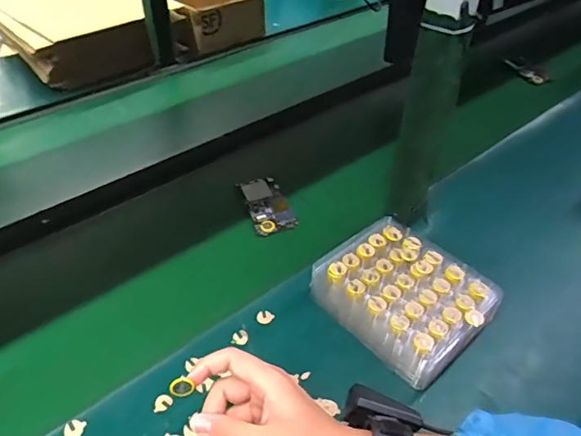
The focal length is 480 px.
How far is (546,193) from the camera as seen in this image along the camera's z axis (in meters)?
0.92

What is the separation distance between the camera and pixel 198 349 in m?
0.55

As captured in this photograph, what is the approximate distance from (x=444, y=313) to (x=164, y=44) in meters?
0.85

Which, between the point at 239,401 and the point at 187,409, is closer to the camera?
the point at 239,401

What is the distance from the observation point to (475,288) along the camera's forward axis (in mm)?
555

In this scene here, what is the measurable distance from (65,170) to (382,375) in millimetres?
719

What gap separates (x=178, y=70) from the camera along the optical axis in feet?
3.67

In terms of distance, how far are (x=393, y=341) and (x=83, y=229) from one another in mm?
517

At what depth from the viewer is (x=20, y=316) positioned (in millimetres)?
746

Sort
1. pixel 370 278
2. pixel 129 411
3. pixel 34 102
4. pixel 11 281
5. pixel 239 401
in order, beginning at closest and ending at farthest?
pixel 239 401, pixel 129 411, pixel 370 278, pixel 11 281, pixel 34 102

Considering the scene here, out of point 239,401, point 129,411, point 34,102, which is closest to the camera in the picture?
point 239,401

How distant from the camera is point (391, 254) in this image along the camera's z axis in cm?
59.5

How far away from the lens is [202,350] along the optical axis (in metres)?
0.55

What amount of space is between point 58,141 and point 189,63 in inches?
13.80

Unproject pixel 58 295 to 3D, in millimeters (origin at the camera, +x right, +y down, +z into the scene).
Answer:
(-370, 124, 771)

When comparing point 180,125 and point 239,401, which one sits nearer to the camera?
point 239,401

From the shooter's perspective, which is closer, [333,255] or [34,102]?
[333,255]

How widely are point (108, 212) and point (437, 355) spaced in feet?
1.79

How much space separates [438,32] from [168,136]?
679 millimetres

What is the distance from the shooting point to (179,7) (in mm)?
1101

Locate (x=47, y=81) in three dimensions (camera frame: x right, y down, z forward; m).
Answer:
(-0.524, -0.294, 1.040)

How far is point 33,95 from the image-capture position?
1.02m

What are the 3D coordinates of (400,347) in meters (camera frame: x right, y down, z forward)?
(0.115, 0.135, 0.504)
